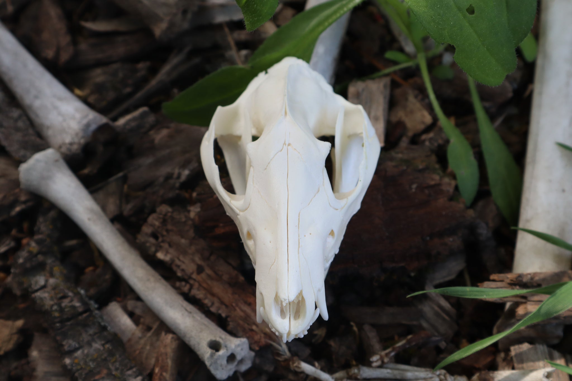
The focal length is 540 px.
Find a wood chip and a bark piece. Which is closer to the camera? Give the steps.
Wood chip: at (373, 102), depth ≈ 23.9 cm
Bark piece: at (381, 216), depth ≈ 19.9 cm
Depths: 19.9 < 23.9
Closer: bark piece
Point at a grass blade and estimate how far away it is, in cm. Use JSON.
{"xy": [490, 292], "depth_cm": 17.7}
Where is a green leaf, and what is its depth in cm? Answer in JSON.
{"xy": [456, 143], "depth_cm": 22.2}
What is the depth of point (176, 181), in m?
0.220
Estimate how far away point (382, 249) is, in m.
0.197
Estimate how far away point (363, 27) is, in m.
0.268
